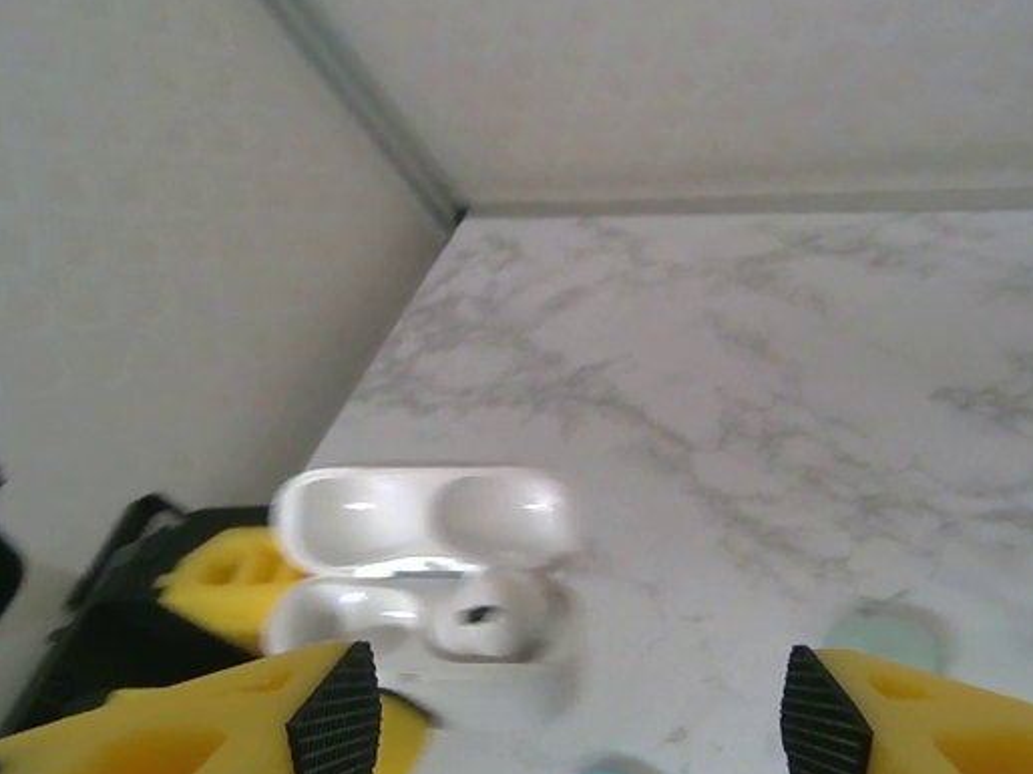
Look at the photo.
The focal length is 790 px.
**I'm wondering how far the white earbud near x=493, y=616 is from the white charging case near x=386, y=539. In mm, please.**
28 mm.

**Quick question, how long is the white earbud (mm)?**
21 mm.

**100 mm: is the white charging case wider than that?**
No.

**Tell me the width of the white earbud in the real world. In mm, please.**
15 mm.

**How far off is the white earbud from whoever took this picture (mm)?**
140 mm.

